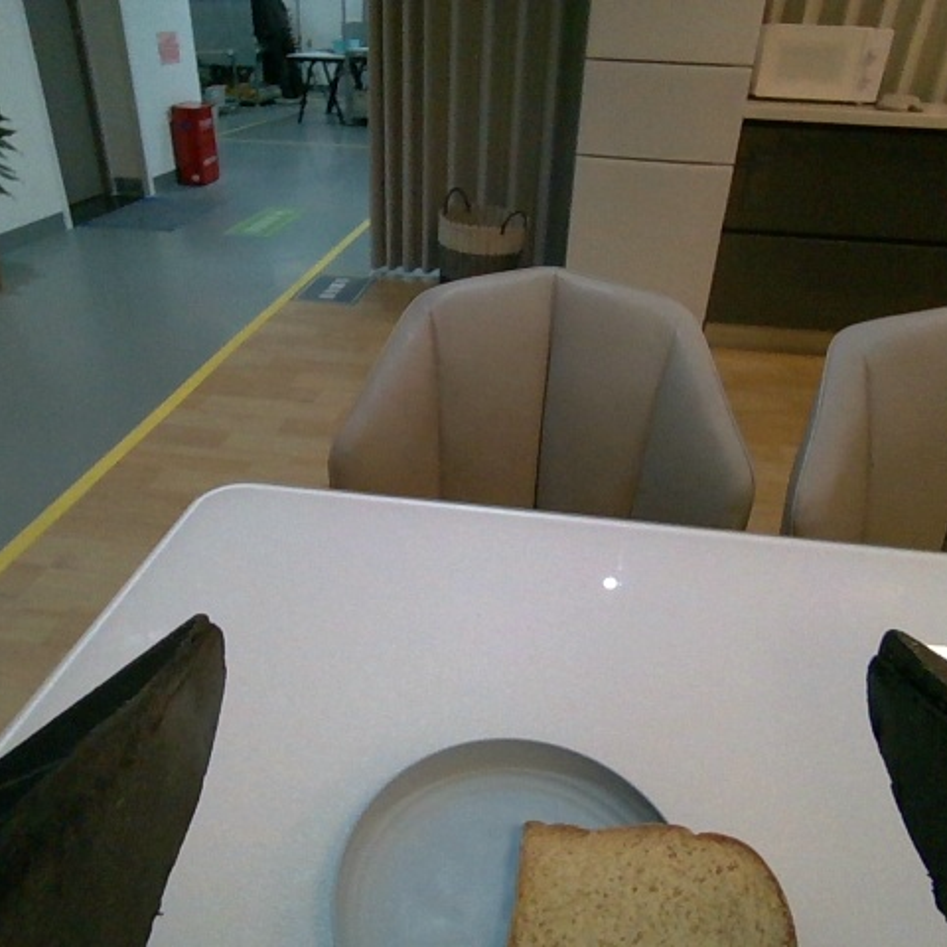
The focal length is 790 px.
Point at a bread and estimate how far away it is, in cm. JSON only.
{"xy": [650, 886], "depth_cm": 41.2}
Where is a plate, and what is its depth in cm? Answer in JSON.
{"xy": [429, 859], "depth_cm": 45.5}
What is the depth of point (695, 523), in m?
0.871
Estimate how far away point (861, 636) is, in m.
0.654
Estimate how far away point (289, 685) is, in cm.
58.5
